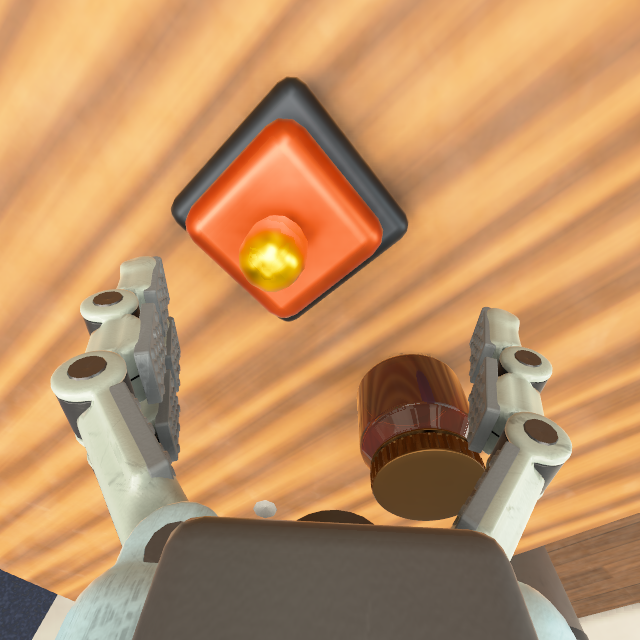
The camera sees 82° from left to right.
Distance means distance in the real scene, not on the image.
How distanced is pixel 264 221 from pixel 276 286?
0.03m

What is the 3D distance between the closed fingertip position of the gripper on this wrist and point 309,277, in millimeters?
65

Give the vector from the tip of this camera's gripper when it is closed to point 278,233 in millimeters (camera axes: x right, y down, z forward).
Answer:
(-19, -36, 12)

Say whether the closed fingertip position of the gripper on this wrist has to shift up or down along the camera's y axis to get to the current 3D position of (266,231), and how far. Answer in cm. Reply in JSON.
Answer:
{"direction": "up", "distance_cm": 3.6}

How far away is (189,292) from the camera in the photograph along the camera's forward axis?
0.889 ft

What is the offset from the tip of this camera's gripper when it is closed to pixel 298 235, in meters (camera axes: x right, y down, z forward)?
(-0.012, -0.037, 0.022)

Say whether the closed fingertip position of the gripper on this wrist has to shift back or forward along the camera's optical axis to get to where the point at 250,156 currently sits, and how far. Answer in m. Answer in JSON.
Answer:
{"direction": "forward", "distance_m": 0.033}

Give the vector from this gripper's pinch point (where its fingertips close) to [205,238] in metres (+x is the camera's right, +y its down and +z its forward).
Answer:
(-0.063, -0.042, 0.052)

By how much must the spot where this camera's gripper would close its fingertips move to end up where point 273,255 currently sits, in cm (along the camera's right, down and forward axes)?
(-2.1, -2.6, 0.9)

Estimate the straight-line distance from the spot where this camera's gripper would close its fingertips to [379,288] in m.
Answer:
0.12

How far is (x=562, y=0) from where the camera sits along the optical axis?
18.0cm

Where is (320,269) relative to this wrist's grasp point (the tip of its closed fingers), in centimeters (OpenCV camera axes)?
(-0.1, -2.6, 5.7)

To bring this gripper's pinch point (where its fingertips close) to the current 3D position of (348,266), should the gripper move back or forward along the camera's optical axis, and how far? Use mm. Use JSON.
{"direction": "forward", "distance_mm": 58}

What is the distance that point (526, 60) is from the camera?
192 mm

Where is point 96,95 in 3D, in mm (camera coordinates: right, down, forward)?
(-127, -127, 210)

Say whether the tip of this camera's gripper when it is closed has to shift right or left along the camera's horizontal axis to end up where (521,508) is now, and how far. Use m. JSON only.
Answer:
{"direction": "right", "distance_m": 0.042}

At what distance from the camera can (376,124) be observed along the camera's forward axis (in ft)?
0.69

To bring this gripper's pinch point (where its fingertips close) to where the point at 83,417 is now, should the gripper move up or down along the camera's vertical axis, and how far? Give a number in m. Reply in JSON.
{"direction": "down", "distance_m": 0.022}

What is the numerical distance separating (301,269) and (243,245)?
0.03 m

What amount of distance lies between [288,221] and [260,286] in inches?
1.35
